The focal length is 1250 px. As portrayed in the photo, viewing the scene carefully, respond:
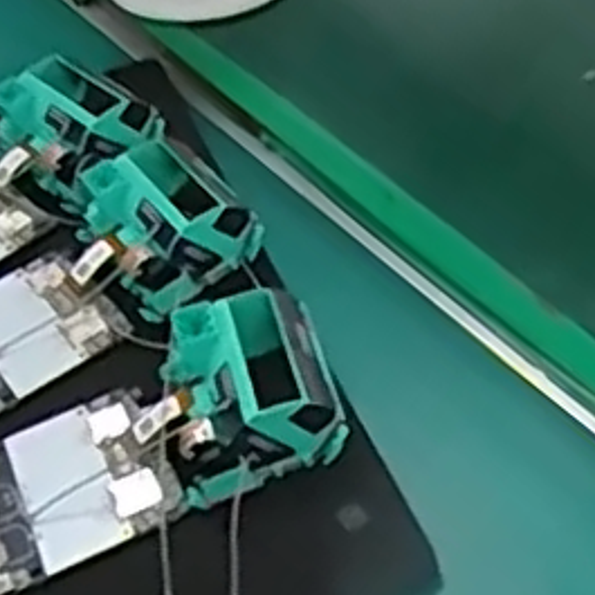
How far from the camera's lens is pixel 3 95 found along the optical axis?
0.593 m

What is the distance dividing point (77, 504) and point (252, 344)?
8.9 cm

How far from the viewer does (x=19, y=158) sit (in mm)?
590

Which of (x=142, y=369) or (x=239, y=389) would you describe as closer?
(x=239, y=389)

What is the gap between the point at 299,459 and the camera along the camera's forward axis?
479 millimetres

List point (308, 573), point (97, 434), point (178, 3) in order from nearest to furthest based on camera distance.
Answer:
1. point (308, 573)
2. point (97, 434)
3. point (178, 3)

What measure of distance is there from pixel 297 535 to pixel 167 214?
5.79 inches

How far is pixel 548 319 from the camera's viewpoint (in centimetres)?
51.8

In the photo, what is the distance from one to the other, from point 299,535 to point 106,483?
0.250 ft

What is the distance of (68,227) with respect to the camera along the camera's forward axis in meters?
0.581

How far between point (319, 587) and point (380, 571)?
0.87 inches

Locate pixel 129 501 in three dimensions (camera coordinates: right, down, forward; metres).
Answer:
(-0.061, 0.075, 0.482)

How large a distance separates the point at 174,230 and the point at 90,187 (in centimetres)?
5.2

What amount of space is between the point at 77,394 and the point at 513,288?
0.601 ft

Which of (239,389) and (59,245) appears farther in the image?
(59,245)

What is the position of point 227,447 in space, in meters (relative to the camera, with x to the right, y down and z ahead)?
(-0.025, 0.054, 0.464)

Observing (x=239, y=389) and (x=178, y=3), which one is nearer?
(x=239, y=389)

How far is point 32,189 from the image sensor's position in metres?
0.586

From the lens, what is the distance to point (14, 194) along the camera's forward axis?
58.5cm

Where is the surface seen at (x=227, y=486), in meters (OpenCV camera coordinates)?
(-0.025, 0.068, 0.471)

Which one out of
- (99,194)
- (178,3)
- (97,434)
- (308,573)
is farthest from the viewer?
(178,3)

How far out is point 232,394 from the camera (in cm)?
47.9

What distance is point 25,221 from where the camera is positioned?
1.919 ft
